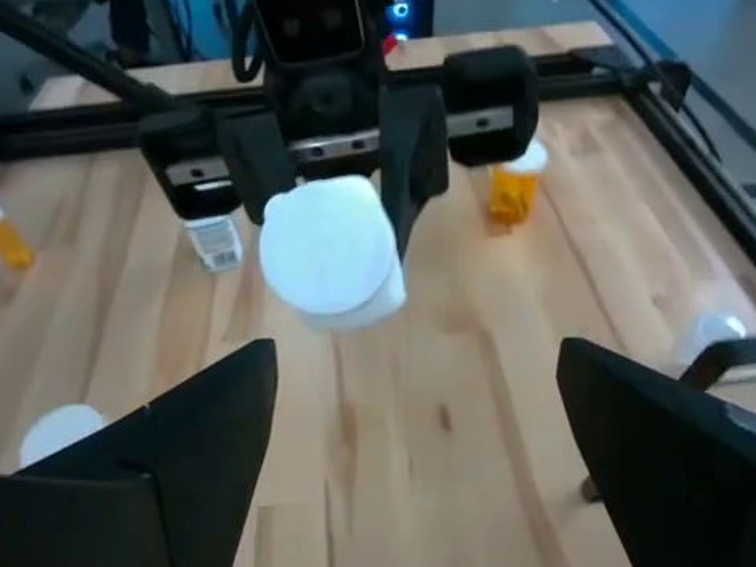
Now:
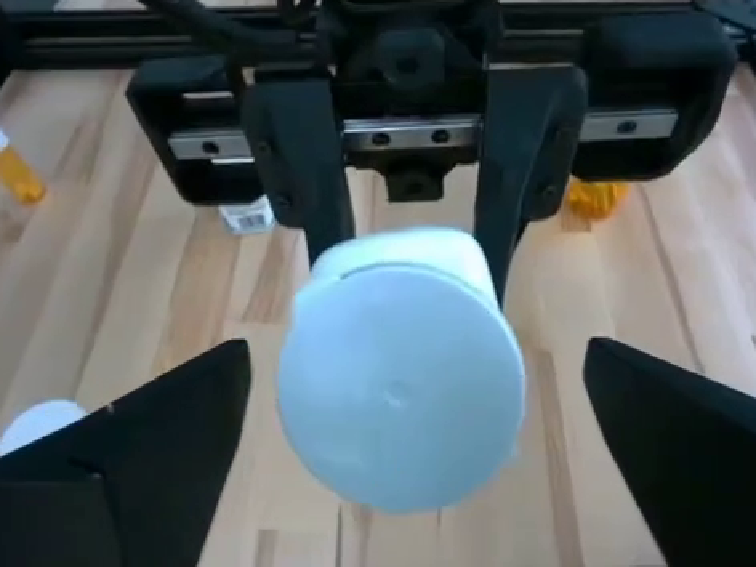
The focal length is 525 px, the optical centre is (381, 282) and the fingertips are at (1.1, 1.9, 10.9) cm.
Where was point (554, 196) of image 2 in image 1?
[439, 175]
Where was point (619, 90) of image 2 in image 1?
[474, 102]
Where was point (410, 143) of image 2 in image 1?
[338, 152]
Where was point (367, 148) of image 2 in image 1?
[309, 159]
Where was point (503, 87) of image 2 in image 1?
[389, 103]
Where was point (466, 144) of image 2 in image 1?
[376, 149]
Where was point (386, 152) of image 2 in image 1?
[323, 162]
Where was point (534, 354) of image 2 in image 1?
[477, 333]
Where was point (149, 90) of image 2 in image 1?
[150, 135]
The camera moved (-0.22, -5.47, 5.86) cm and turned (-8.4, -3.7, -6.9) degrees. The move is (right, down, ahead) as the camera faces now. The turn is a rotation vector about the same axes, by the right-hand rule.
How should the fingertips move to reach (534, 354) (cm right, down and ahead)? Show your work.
In image 1: (477, 333)
Lens distortion: small
Without the rotation = (477, 333) rotated by (8.4, 3.7, 6.9) degrees = (510, 269)
Disparity in y = 269 - 354 = -85 px
Pixels from centre = 269 - 282 = -13 px
Depth = (focal length × move down - pixels from centre × move ahead) / disparity = (525 × (-5.47) - (-13) × 5.86) / (-85) = (-2871.75 - (-76.18)) / (-85) = -2795.57 / (-85) = 32.9 cm
Right of the camera = (x - centre x) × depth / focal length = (534 - 381) × 32.9 / 525 = 9.6 cm
Down from the camera = (y - centre y) × depth / focal length = (354 - 282) × 32.9 / 525 = 4.5 cm
Offset = (right, down, depth) - fingertips = (9.6, 4.5, 32.9) - (1.1, 1.9, 10.9) = (8.5, 2.6, 22.0) cm
Between the fingers? no
